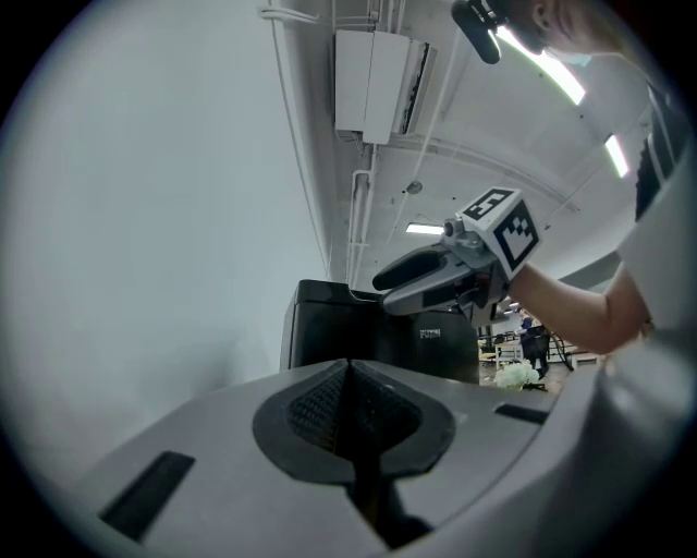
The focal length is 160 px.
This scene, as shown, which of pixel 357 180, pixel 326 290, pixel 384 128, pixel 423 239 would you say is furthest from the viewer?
pixel 423 239

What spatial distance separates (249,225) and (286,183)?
1.422ft

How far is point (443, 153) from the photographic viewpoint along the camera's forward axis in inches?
72.11

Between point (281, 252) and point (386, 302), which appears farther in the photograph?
point (281, 252)

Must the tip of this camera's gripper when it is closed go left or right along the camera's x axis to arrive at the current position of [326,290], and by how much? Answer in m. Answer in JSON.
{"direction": "left", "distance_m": 0.036}

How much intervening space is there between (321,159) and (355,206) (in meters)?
0.778

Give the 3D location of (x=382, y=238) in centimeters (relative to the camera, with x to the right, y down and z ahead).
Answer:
(97.0, -115.1, 445.5)

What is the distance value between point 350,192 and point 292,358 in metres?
3.193

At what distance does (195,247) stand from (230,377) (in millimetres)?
367

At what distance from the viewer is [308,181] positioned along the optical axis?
112.5 cm

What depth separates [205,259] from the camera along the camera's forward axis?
31.0cm

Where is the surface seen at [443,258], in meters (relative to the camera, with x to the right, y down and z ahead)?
(0.115, -0.025, 0.180)

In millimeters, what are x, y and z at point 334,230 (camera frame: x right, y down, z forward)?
(-293, -1092, 3574)

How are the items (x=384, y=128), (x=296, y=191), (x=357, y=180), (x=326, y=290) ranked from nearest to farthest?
1. (x=326, y=290)
2. (x=296, y=191)
3. (x=384, y=128)
4. (x=357, y=180)

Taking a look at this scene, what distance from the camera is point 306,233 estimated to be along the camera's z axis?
1.293 metres

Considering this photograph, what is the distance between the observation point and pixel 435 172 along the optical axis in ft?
7.820

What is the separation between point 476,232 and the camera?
0.145m

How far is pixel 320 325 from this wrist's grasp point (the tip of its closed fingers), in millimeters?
94

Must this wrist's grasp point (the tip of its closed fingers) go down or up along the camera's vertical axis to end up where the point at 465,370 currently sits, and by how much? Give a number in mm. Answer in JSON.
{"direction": "down", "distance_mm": 135}

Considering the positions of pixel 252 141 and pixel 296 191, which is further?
pixel 296 191

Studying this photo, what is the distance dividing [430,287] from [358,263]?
3671 millimetres

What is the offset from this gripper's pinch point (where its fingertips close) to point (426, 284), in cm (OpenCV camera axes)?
(7.2, -4.8, 4.9)

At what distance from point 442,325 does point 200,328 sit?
508mm

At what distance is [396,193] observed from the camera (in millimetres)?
2946

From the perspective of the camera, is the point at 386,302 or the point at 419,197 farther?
the point at 419,197

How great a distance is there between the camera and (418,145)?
177.9 centimetres

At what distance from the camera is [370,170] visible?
161.6cm
